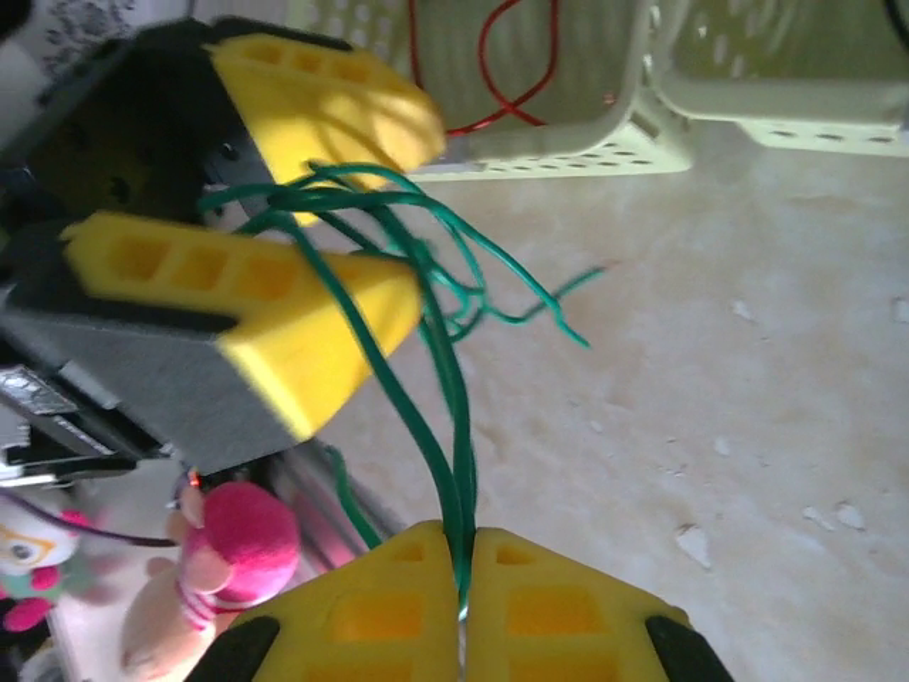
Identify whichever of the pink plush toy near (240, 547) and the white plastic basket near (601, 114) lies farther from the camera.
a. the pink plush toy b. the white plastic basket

a

